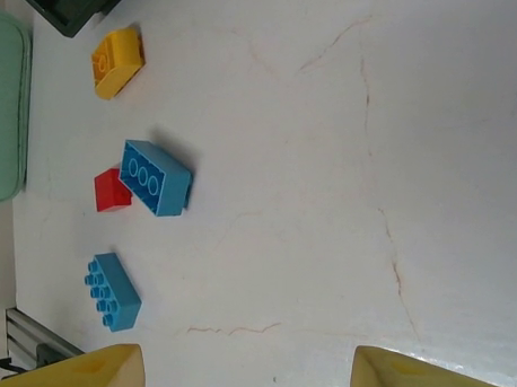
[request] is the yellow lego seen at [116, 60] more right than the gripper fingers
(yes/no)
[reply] No
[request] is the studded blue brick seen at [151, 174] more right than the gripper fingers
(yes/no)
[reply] No
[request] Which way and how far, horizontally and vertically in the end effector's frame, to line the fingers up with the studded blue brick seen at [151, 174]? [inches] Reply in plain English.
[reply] The alignment correction needed for the studded blue brick seen at [151, 174] in the end effector's frame is 2.5 in to the left and 1.7 in down.
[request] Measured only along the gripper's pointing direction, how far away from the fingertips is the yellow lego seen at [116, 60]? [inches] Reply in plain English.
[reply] The along-axis distance from the fingertips to the yellow lego seen at [116, 60] works out to 11.1 in.
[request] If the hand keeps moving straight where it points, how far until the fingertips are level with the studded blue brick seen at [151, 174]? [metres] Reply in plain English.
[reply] The axial distance from the jaws to the studded blue brick seen at [151, 174] is 0.209 m.
